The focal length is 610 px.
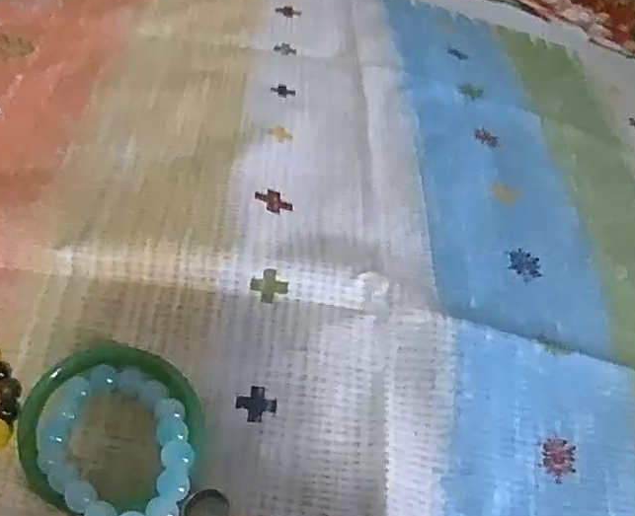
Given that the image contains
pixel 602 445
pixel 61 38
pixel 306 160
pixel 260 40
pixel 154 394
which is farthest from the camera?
pixel 260 40

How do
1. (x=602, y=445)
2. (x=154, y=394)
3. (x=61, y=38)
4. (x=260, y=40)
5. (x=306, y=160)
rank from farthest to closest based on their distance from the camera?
(x=260, y=40) > (x=61, y=38) > (x=306, y=160) > (x=602, y=445) > (x=154, y=394)

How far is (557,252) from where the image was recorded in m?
0.345

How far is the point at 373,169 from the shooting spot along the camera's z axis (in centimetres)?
34.7

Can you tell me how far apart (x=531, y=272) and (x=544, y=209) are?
0.211ft

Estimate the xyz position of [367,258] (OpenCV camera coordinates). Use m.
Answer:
(0.024, 0.000, 0.297)

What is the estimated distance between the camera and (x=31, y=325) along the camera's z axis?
0.237 meters

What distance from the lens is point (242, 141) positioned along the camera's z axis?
33.9cm

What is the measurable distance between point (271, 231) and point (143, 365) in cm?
9.5

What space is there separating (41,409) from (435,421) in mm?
160

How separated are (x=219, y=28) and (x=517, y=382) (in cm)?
31.7

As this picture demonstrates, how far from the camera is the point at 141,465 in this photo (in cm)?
21.0

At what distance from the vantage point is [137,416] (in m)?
0.222

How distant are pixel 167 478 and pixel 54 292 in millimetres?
106

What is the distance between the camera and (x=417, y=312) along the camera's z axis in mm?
275

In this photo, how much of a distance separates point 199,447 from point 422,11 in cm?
46.2

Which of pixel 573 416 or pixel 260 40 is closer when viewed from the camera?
pixel 573 416

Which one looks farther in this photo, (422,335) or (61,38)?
(61,38)

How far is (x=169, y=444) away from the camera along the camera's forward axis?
20.2 centimetres

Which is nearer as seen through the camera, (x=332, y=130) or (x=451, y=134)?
(x=332, y=130)

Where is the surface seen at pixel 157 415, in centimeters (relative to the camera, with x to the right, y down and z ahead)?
(-6.0, 5.9, 21.7)

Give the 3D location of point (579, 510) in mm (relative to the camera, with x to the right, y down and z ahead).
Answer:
(123, 103, 238)

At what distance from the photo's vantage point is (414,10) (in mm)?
529
